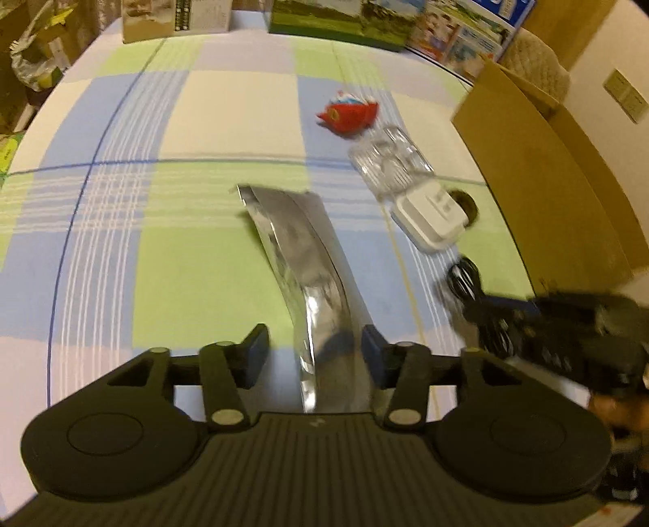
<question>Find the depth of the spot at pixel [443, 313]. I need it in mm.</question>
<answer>245</answer>
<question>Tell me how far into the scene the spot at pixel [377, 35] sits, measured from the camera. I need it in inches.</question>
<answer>17.8</answer>
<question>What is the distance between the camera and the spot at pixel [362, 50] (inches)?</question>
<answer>18.0</answer>
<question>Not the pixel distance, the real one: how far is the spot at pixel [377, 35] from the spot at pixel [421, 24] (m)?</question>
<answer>0.121</answer>
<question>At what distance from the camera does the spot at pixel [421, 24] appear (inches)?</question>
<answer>18.2</answer>
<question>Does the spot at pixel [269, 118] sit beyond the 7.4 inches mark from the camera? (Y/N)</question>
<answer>Y.</answer>
